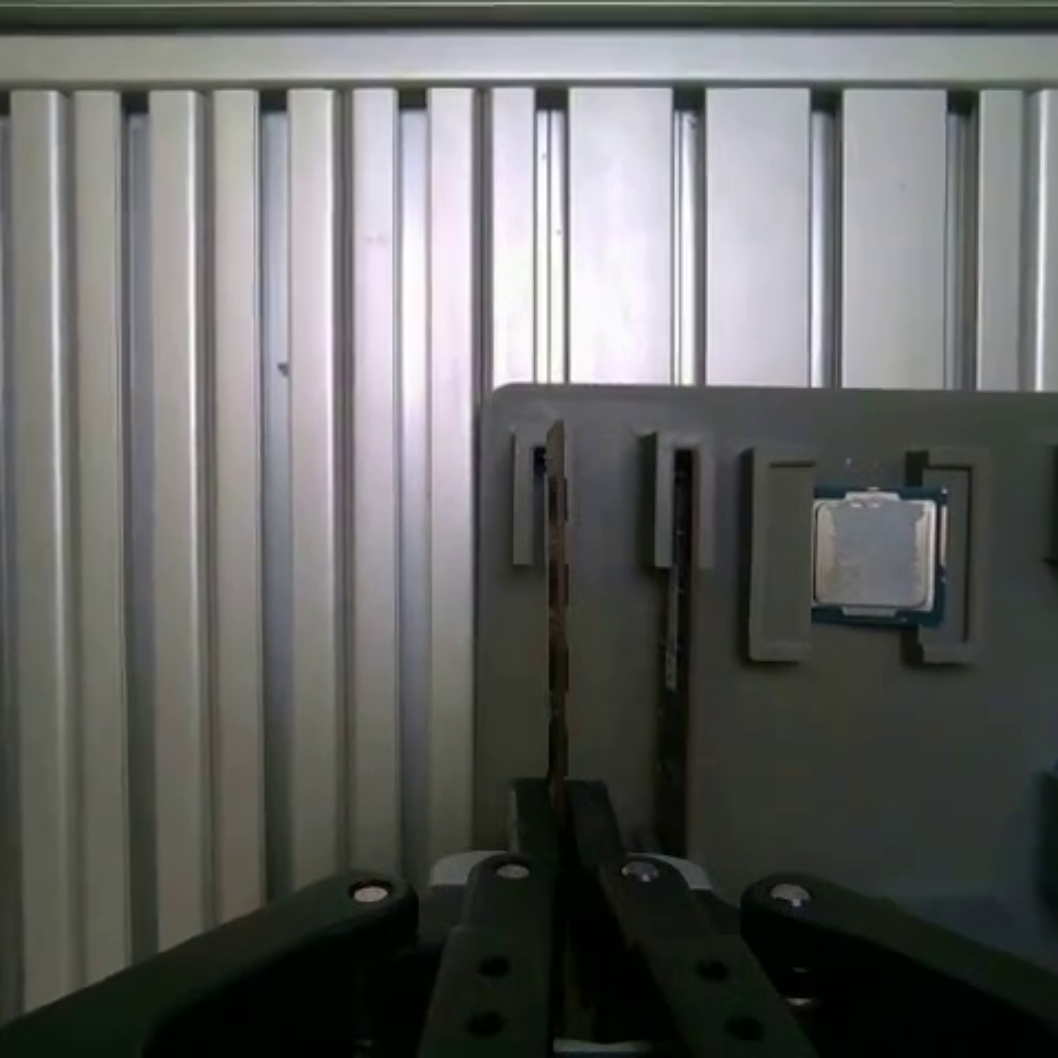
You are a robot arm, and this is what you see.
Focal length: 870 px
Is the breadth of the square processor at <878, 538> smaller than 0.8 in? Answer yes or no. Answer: no
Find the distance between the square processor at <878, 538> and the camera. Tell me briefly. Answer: The distance from the camera to the square processor at <878, 538> is 0.233 m.
